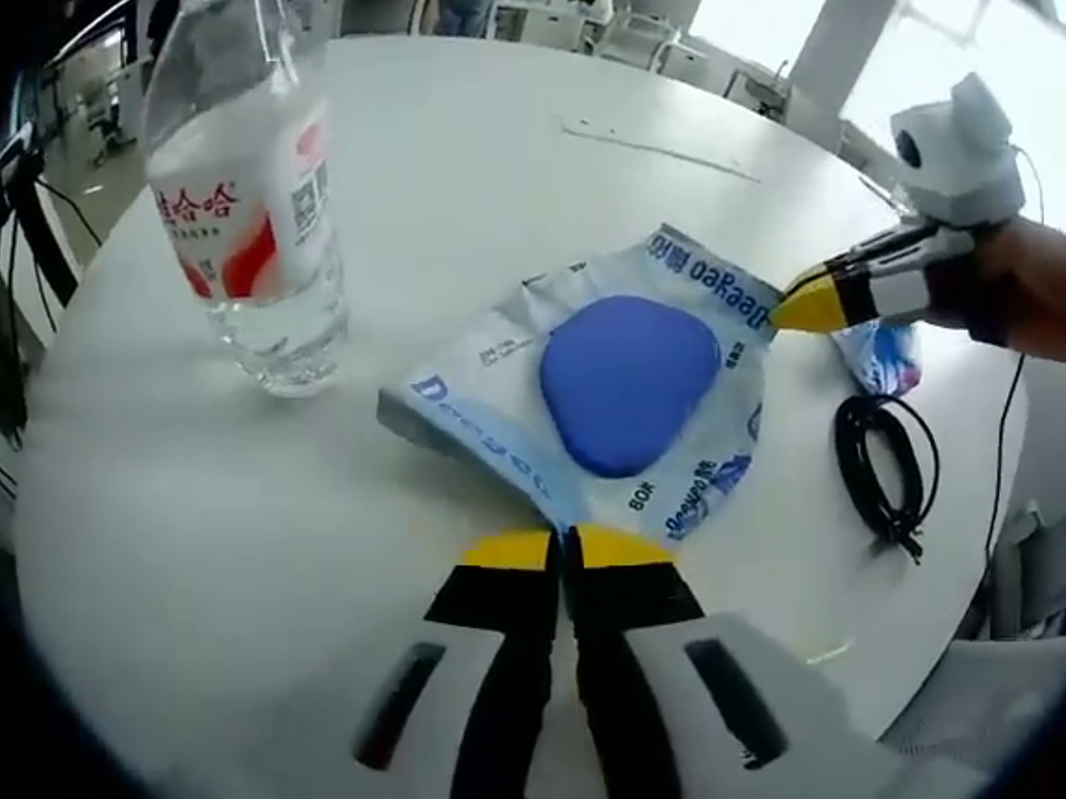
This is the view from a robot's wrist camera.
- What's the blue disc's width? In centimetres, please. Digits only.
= 7.1
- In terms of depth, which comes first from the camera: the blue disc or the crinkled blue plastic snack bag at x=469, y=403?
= crinkled blue plastic snack bag
